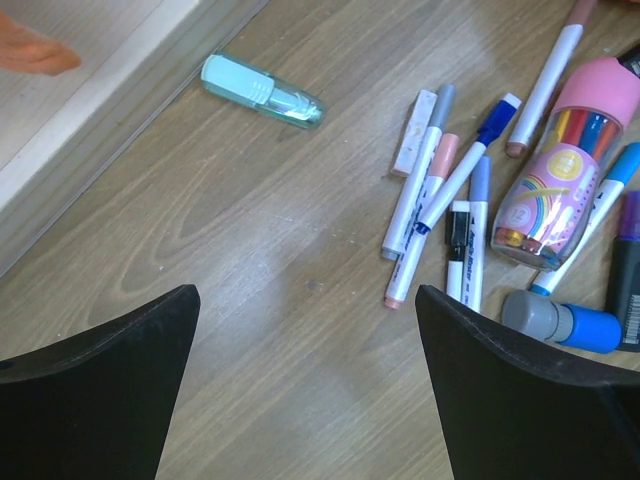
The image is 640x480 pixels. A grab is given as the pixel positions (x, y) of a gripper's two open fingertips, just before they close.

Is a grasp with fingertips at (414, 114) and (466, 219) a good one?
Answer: No

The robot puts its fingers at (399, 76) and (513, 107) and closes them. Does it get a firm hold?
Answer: No

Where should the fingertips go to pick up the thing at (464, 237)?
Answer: [[376, 172], [501, 190]]

